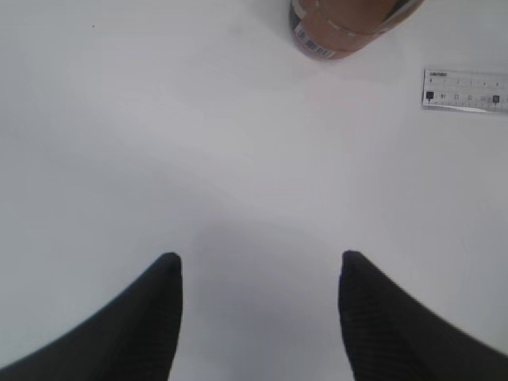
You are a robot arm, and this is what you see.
[request] What left/right and up/down correction puts the ruler dead ahead of the jaws?
1: right: 0.16 metres / down: 0.03 metres 2: left: 0.16 metres / down: 0.03 metres 3: right: 0.16 metres / up: 0.03 metres 4: left: 0.16 metres / up: 0.03 metres
[reply] 3
[request] Would the jaws have to travel up or down in the wrist-cam image to be aimed directly at the bottle?
1: up 2: down
[reply] 1
[request] Looking at this frame, should the TCP go left to align with the bottle?
1: No 2: Yes
[reply] 1
[request] How much more forward travel do the fingers need to be level with the ruler?
1: 0.68 metres 2: 0.36 metres 3: 0.19 metres 4: 0.10 metres
[reply] 3
[request] By how much should the gripper move forward to bring its tips level with the bottle?
1: 0.13 metres 2: 0.48 metres 3: 0.93 metres 4: 0.25 metres
[reply] 1
